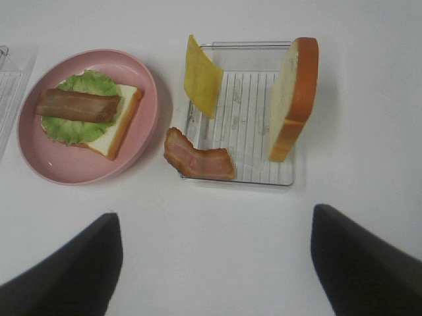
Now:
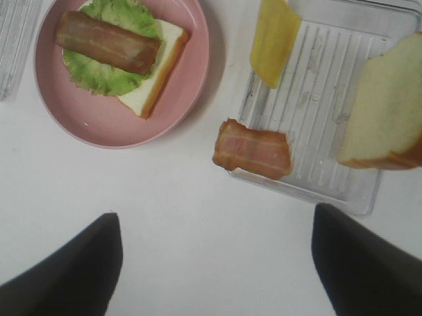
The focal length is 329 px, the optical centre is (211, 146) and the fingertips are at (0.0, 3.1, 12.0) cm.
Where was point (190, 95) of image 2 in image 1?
[146, 131]
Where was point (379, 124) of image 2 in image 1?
[279, 111]
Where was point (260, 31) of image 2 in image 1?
[190, 73]
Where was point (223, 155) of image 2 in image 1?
[173, 156]
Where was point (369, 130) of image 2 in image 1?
[276, 119]
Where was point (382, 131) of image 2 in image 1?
[280, 113]
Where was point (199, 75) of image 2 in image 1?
[152, 116]
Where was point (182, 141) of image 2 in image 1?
[144, 172]
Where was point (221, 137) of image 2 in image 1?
[168, 140]
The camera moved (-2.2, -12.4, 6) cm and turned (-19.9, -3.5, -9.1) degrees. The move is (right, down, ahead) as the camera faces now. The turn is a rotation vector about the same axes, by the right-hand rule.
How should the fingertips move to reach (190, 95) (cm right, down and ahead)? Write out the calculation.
In image 1: (146, 131)
Lens distortion: small
With the camera's turn undone = (146, 131) rotated by (19.9, 3.5, 9.1) degrees = (175, 1)
Parallax in y = 1 - 95 = -94 px
Pixels from centre = 1 - 146 = -145 px
Depth = (focal length * move down - pixels from centre * move ahead) / parallax = (329 * (-12.4) - (-145) * 6) / (-94) = (-4079.6 - (-870)) / (-94) = -3209.6 / (-94) = 34.1 cm
Right of the camera = (x - centre x) * depth / focal length = (190 - 211) * 34.1 / 329 = -2.2 cm
Down from the camera = (y - centre y) * depth / focal length = (95 - 146) * 34.1 / 329 = -5.3 cm
Offset = (right, down, depth) - fingertips = (-2.2, -5.3, 34.1) - (0.0, 3.1, 12.0) = (-2.2, -8.4, 22.1) cm
Would closing now pinch that exact spot? no
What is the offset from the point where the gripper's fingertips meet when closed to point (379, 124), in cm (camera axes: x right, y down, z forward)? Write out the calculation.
In image 1: (279, 111)
Lens distortion: small
With the camera's turn undone = (279, 111) rotated by (19.9, 3.5, 9.1) degrees = (323, 0)
Parallax in y = 0 - 124 = -124 px
Pixels from centre = 0 - 146 = -146 px
Depth = (focal length * move down - pixels from centre * move ahead) / parallax = (329 * (-12.4) - (-146) * 6) / (-124) = (-4079.6 - (-876)) / (-124) = -3203.6 / (-124) = 25.8 cm
Right of the camera ~ 13.0 cm
Down from the camera ~ -1.7 cm
Offset = (right, down, depth) - fingertips = (13.0, -1.7, 25.8) - (0.0, 3.1, 12.0) = (13.0, -4.8, 13.8) cm
Would closing now pinch that exact spot? no
